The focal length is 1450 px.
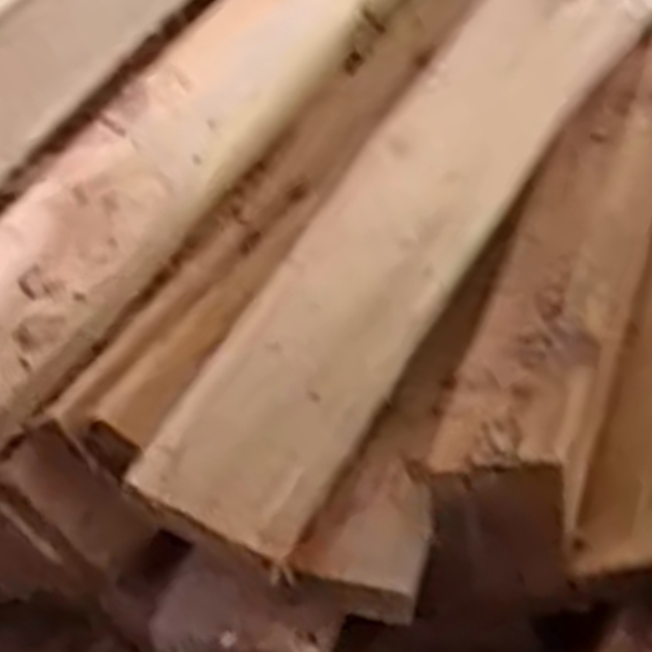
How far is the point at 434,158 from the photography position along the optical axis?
73.1cm

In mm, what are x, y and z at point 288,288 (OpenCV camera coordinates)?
(-17, -17, 657)

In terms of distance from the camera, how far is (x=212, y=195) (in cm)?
74.6

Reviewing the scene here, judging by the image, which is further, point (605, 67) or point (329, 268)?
point (605, 67)

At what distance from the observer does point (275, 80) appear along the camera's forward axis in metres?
0.80

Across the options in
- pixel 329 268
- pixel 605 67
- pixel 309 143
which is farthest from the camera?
pixel 605 67

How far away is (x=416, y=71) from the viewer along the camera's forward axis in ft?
2.63

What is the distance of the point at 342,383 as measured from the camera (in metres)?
0.62

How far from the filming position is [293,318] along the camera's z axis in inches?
25.09

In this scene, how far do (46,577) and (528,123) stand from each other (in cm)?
34.3

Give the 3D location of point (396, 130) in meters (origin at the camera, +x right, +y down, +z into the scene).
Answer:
(0.035, -0.097, 0.744)

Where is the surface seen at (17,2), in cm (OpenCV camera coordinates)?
(-16.9, -17.5, 80.0)

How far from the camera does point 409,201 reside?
710 mm

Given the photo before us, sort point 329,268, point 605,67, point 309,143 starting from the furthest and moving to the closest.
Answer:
point 605,67, point 309,143, point 329,268

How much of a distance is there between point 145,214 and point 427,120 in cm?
15.2

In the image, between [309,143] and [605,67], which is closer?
[309,143]

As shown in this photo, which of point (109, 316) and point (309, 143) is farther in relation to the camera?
point (309, 143)

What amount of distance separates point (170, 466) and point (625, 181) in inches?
10.97

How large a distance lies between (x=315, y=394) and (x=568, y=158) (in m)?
0.25

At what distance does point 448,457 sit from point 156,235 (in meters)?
0.21

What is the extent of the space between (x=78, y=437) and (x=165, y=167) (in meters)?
0.17

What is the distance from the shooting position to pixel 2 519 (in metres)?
0.64

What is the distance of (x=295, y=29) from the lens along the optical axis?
2.712ft
